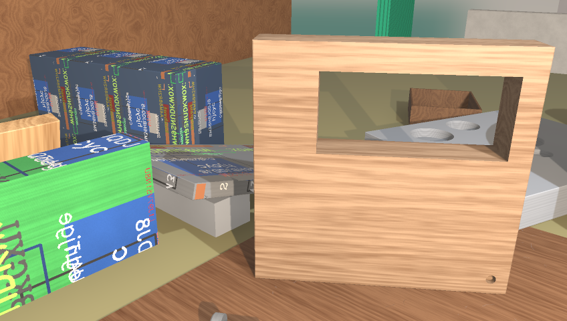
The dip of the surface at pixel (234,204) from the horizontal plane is 90°.
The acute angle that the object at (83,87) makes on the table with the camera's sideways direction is 29°.
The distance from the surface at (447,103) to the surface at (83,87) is 19.0 inches.
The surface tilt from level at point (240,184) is 90°.
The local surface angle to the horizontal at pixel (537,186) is 0°.
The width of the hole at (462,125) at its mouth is 1.4 inches.
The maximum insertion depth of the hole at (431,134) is 0.4 inches.
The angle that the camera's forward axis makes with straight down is 69°.
